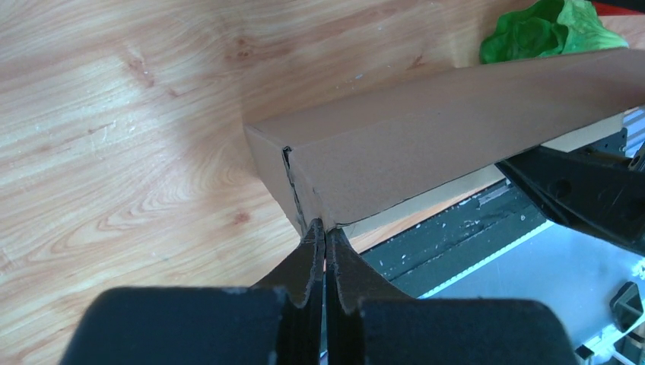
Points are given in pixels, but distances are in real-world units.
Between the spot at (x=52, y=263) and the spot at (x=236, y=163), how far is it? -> about 0.193 m
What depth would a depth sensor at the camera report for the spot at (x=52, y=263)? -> about 0.305 m
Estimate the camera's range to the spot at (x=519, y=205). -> about 0.506 m
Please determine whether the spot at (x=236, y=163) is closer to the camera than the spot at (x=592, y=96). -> no
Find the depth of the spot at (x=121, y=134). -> about 0.292 m
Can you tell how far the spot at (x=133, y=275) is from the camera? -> about 0.335 m
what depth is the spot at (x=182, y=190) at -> about 0.326 m
